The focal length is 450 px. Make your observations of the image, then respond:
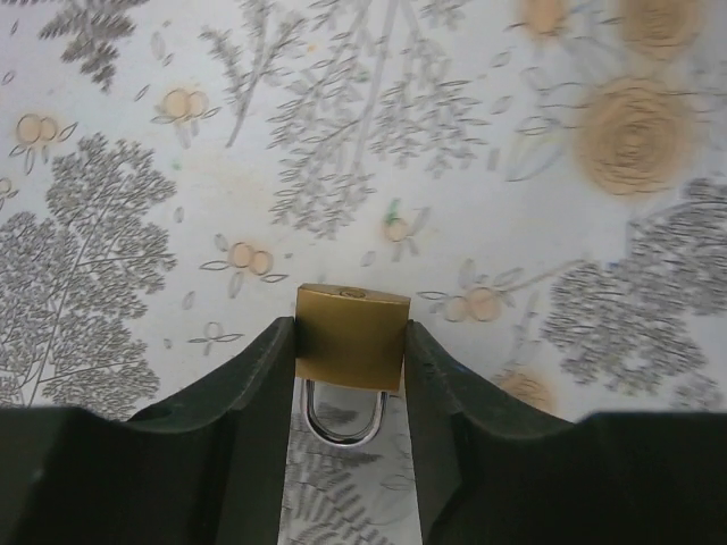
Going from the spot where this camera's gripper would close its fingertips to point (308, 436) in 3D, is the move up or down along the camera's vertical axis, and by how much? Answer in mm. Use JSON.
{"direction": "down", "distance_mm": 44}

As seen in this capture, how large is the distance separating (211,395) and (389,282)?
0.304 ft

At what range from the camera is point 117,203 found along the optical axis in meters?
0.170

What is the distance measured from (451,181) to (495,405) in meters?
0.100

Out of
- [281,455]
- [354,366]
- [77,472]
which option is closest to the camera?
[77,472]

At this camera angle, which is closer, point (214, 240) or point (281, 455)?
point (281, 455)

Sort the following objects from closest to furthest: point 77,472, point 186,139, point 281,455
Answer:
1. point 77,472
2. point 281,455
3. point 186,139

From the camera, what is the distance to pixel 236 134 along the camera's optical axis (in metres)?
0.164

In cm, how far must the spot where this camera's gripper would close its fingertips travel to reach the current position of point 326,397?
3.7

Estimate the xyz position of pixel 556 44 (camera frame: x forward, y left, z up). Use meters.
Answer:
(0.153, -0.070, 0.080)

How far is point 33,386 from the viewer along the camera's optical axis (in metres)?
0.180

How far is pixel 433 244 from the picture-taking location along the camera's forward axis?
163mm

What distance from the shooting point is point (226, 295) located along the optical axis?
0.170 m

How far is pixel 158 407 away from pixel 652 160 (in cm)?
17.1

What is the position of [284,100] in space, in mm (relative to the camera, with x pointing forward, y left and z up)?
(161, 25, 64)

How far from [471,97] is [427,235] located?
5.1 cm

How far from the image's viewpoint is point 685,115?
0.152 metres

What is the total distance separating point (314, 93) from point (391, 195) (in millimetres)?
46

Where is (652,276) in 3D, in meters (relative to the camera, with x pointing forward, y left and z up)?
(0.158, -0.107, 0.000)

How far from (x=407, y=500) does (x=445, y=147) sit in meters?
0.135

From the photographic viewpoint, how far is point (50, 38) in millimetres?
165

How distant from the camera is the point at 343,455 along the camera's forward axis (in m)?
0.173

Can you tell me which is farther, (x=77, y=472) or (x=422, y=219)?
(x=422, y=219)

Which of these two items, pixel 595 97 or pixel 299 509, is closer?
pixel 595 97

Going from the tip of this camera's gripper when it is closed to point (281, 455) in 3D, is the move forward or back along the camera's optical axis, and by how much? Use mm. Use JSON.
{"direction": "back", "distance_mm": 37}

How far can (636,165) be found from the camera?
15.5 cm

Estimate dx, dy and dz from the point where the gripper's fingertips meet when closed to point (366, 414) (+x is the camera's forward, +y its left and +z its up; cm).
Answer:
(2.2, -0.6, -3.5)
